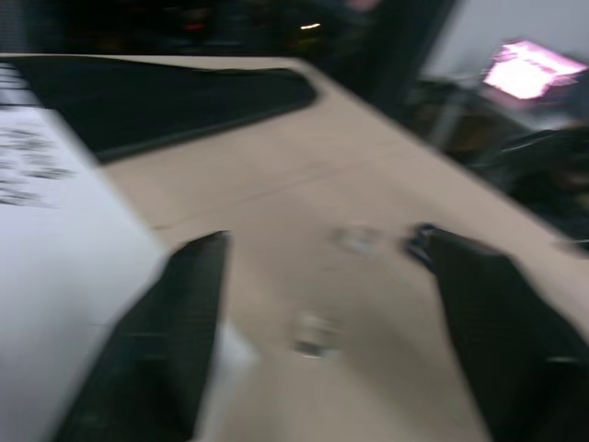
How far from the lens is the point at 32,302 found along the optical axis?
4.04 inches

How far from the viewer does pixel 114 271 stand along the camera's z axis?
11.9 centimetres

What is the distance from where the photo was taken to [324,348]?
0.971 ft

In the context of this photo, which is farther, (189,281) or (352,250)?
(352,250)

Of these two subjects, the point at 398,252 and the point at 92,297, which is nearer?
the point at 92,297

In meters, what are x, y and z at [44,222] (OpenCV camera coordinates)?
(-0.087, 0.000, 0.125)

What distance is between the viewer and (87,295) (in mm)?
110

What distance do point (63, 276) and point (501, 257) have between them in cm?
12.1

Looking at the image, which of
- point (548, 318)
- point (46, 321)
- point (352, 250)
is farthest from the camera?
point (352, 250)

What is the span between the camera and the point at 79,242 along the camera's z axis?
12.4cm

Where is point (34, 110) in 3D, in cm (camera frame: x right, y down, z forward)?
(-12.2, -5.3, 16.8)

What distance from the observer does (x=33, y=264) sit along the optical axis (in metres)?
0.112

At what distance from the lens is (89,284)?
11.3cm

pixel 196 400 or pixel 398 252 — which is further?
pixel 398 252

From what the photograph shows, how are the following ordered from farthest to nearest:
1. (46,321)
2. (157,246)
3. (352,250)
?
(352,250) → (157,246) → (46,321)

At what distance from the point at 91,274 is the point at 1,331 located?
27mm

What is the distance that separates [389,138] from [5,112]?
0.645 meters

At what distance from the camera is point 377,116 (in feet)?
2.573

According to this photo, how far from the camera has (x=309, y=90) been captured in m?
0.686

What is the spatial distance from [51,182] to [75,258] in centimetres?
4.1

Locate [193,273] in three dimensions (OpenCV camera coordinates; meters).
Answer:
(-0.021, 0.011, 0.075)

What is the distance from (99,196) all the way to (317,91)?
2.320 ft

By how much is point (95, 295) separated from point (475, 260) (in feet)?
0.349
